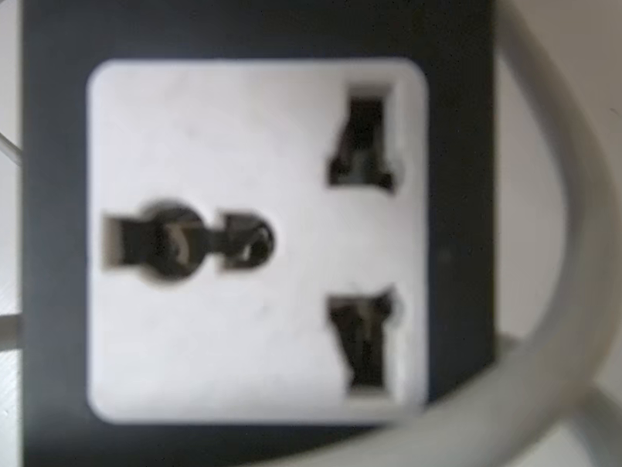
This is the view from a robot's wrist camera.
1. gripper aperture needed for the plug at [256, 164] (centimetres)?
around 3.7 centimetres
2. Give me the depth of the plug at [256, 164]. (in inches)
around 2.3 inches
